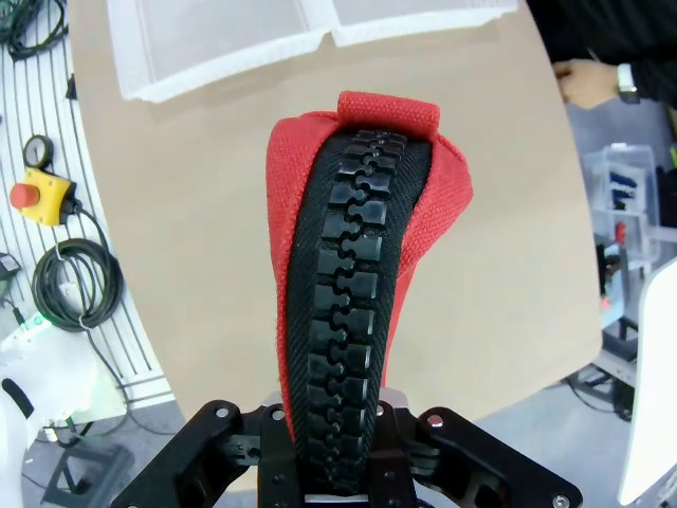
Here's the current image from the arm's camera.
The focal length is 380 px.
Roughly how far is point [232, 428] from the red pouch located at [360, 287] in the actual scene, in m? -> about 0.060 meters
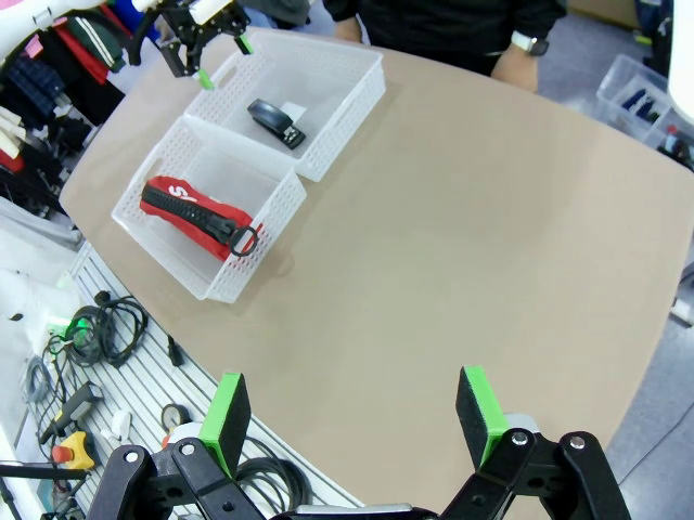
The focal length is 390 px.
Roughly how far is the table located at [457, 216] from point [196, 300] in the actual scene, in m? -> about 0.392 meters
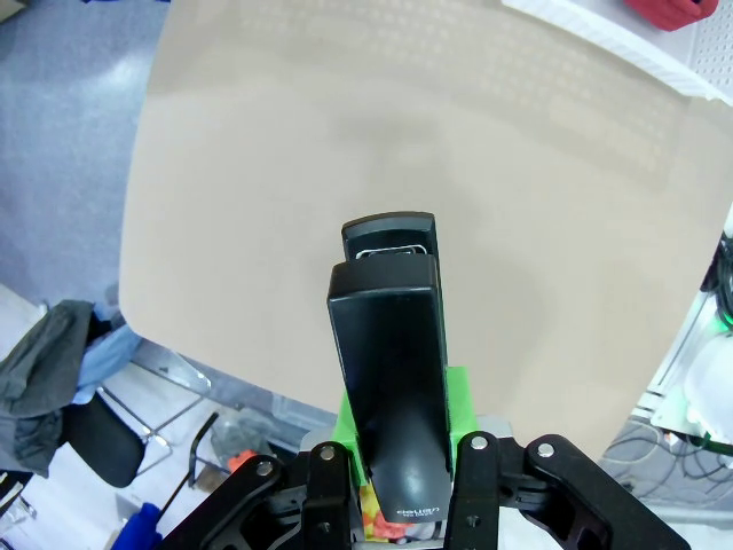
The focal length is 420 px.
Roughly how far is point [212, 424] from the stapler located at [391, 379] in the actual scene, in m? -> about 1.691 meters
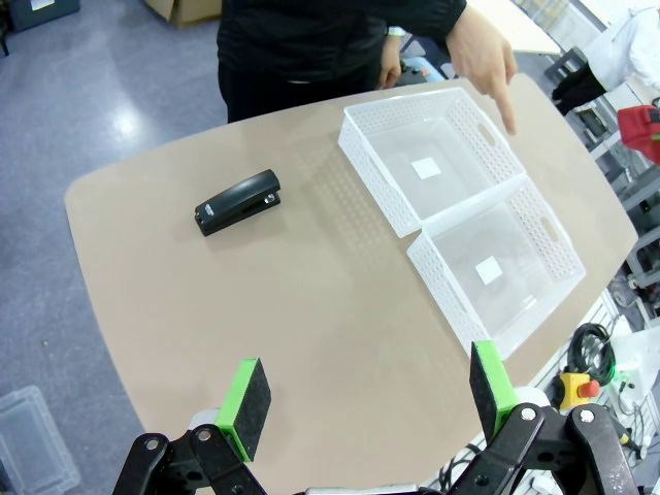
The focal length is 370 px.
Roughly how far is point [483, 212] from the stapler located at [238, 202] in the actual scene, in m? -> about 0.430 meters
